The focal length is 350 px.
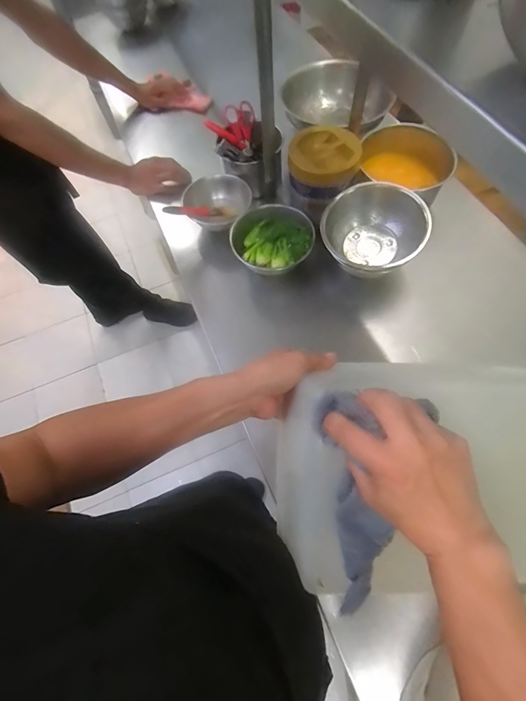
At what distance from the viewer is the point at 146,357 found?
5.907 feet

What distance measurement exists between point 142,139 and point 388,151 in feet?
2.34

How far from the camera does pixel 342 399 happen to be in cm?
32.3

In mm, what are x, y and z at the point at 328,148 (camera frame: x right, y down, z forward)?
(130, -405, 704)

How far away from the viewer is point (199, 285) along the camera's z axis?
811mm

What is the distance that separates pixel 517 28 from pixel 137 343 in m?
1.77

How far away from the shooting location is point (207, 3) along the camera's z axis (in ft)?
4.38

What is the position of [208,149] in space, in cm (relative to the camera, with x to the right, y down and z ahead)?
(-15.8, -57.9, 101.2)

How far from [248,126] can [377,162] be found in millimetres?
313

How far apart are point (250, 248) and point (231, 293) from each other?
0.12 m

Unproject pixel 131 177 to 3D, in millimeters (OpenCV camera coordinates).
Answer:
(-337, -442, 898)

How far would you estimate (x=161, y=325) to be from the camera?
1.78 metres

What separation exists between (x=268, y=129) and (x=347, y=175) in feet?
0.56

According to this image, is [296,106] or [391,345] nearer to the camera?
[391,345]

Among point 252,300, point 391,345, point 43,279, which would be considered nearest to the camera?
point 391,345

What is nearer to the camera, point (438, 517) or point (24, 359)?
point (438, 517)

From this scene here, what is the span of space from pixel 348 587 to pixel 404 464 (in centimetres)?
17.9

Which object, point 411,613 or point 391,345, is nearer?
point 411,613

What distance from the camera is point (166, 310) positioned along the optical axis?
176.1 cm

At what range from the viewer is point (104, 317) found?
1725mm

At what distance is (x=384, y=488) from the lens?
0.28 m

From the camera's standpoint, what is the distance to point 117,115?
3.500 feet

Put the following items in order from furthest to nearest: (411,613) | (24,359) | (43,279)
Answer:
(24,359), (43,279), (411,613)
